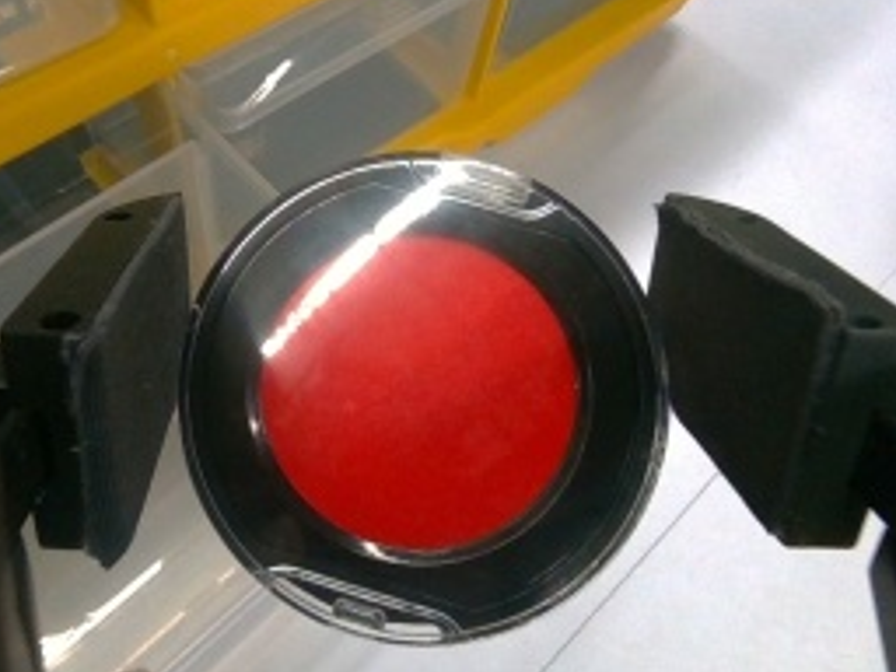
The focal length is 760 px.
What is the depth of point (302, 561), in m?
0.081
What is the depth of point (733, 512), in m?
0.241
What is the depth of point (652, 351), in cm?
8.6
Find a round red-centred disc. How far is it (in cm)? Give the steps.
Location: (425, 397)
Edges: (287, 476), (557, 320)
Span in pixels = √((557 − 287)² + (476 − 320)²) = 312 px
Actual span ≈ 3.5 cm
Depth = focal length × actual span / span in pixels = 760 × 3.5 / 312 = 8.5 cm
